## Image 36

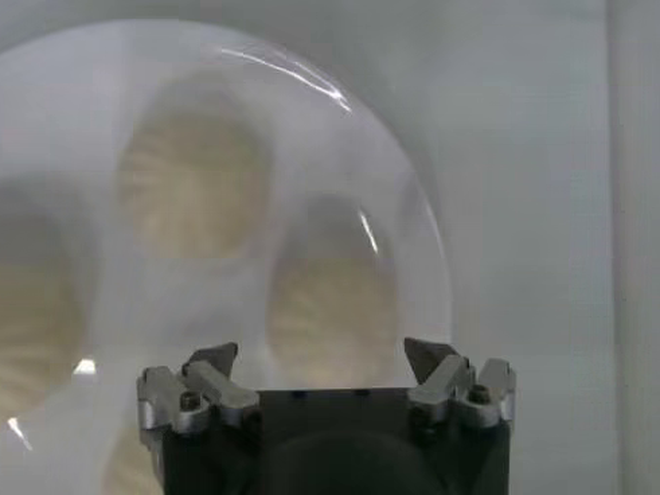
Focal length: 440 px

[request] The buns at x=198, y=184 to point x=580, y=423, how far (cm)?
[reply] 32.4 cm.
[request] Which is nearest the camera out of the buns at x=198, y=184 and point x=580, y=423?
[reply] The buns at x=198, y=184.
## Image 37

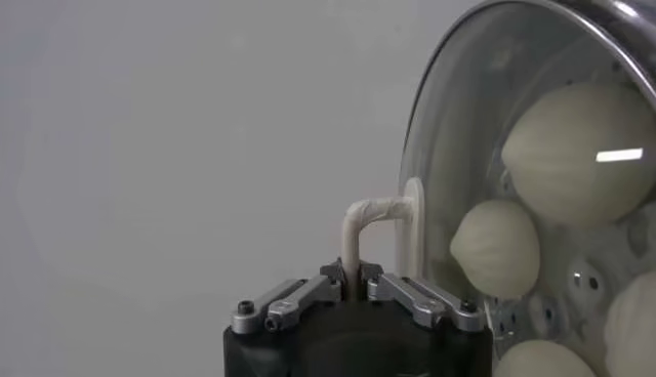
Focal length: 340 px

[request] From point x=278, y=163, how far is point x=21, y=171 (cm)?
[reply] 36.6 cm.
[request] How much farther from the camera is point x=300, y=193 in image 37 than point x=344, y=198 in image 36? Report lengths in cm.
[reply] 23.0 cm.
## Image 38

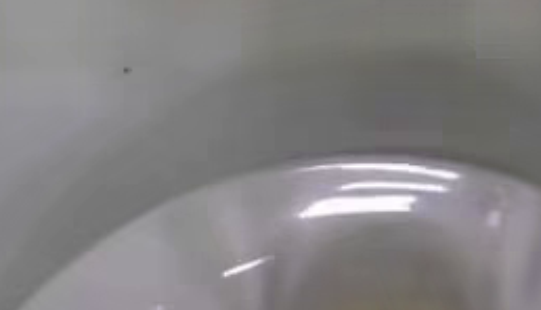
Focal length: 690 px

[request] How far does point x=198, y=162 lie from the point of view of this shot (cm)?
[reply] 26.6 cm.
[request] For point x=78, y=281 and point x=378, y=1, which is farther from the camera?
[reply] Point x=378, y=1.
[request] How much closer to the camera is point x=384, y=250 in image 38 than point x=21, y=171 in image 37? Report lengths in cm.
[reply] 23.5 cm.
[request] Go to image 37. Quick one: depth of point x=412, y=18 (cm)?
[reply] 51.3 cm.
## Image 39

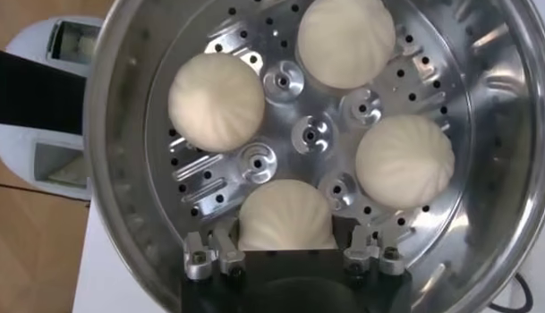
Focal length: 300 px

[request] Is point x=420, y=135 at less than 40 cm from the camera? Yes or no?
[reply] Yes.
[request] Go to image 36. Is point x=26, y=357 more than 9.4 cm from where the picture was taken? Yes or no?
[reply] Yes.
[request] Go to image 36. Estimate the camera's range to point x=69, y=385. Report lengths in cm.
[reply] 23.7 cm.
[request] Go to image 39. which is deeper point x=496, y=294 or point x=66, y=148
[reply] Point x=66, y=148.
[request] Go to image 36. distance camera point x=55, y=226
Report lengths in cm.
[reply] 23.6 cm.
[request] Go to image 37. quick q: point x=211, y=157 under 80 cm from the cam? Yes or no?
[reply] Yes.
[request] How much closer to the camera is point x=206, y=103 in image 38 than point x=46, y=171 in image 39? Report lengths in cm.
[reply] 68.0 cm.
